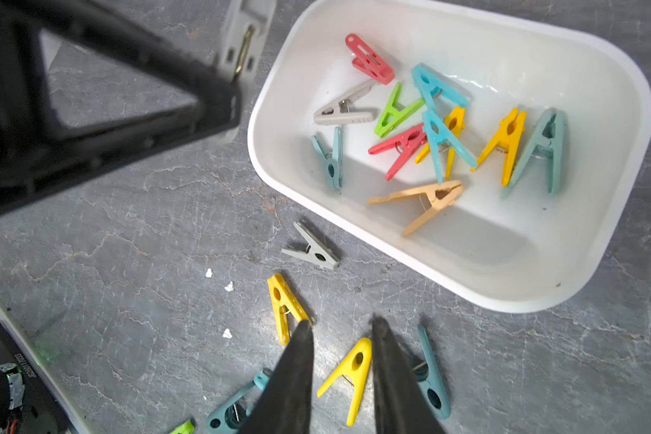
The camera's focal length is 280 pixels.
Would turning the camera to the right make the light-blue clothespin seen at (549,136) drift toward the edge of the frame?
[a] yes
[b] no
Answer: b
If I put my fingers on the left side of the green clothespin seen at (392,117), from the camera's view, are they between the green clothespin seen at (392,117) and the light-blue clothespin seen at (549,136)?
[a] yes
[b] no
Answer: b
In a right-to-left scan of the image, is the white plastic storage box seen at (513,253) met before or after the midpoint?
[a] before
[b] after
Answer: a
